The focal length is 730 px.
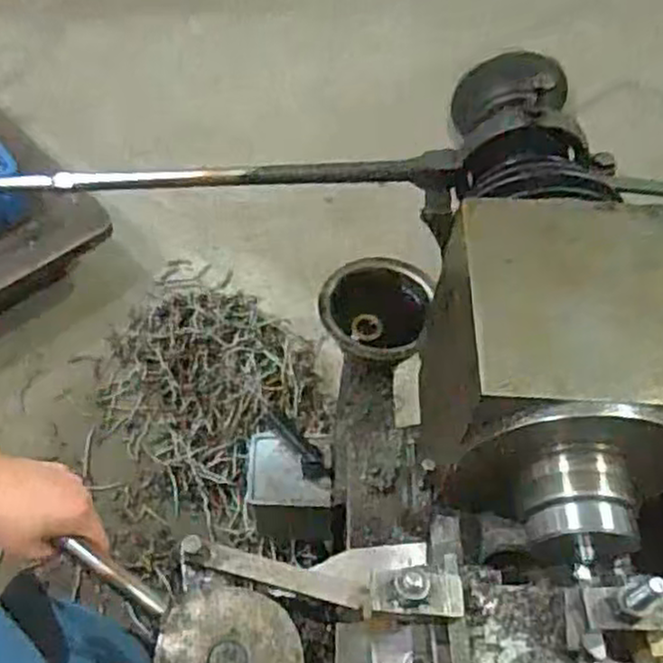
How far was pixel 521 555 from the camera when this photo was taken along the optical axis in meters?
0.596

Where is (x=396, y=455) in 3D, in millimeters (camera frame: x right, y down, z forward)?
(64, 133, 759)

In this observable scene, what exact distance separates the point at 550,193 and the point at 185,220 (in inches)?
67.78

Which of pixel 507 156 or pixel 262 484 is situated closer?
pixel 507 156

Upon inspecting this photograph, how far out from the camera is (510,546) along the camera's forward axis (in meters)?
0.601

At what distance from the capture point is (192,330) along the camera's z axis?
1592 mm

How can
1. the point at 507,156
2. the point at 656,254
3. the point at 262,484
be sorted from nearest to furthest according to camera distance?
the point at 656,254 < the point at 507,156 < the point at 262,484

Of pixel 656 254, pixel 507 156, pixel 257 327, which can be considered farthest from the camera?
pixel 257 327

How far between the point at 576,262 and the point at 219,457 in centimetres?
105.6

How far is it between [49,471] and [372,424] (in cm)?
38.3

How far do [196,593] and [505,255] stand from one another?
32.3 centimetres

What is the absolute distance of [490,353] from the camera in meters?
0.473

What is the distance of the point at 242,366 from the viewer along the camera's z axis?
1.505 meters

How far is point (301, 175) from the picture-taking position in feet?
2.265

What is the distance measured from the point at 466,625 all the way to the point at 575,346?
19.3 cm

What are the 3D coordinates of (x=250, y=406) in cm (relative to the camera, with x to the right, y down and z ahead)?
(-17.1, 16.0, 146.5)

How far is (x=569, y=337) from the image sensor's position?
0.491 metres

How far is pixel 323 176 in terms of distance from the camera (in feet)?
2.309

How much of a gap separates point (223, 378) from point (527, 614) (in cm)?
109.6

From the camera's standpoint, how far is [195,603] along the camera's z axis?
0.486 m

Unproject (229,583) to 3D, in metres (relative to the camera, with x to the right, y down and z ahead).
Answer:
(-0.073, 0.181, 0.496)

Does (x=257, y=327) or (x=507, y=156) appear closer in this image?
(x=507, y=156)
